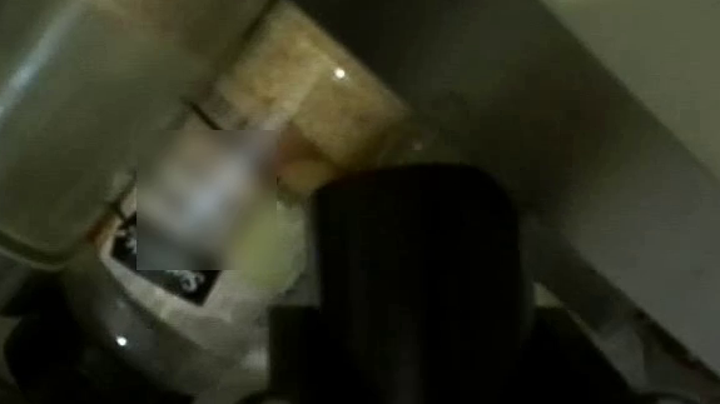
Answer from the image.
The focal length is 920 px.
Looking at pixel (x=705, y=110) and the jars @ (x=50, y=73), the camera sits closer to the jars @ (x=50, y=73).
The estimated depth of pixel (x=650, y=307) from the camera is 17cm.
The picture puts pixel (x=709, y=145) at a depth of 27cm.
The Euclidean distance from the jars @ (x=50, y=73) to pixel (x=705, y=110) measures 19cm.
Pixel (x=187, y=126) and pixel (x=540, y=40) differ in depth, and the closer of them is pixel (x=540, y=40).
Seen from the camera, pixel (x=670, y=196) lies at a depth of 16cm.
